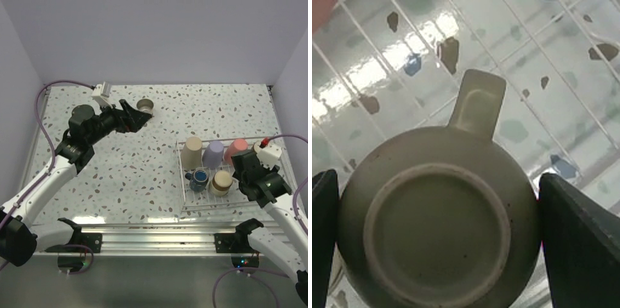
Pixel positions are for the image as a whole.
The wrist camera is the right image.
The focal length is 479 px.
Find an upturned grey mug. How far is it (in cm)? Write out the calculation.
Position in the image: (437, 249)
Endpoints: (338, 234), (530, 184)
Span in pixels = sqrt((530 - 338)^2 + (234 - 184)^2) = 198 px
Physical span: about 5.7 cm
Distance = focal length * physical span / span in pixels = 479 * 5.7 / 198 = 13.8 cm
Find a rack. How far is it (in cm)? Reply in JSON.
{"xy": [399, 62], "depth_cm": 32.3}
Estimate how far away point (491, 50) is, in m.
0.327
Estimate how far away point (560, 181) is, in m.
0.134
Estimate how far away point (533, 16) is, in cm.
32.9
